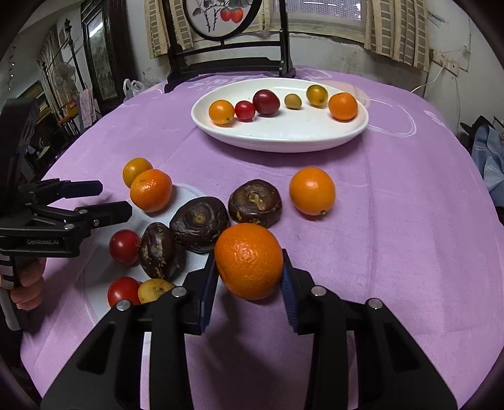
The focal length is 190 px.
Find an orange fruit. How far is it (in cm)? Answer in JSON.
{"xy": [247, 252], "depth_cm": 9.4}
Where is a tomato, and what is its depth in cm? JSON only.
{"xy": [125, 288], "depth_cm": 10.5}
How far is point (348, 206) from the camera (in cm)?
15.9
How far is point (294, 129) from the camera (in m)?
0.236
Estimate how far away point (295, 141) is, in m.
0.167
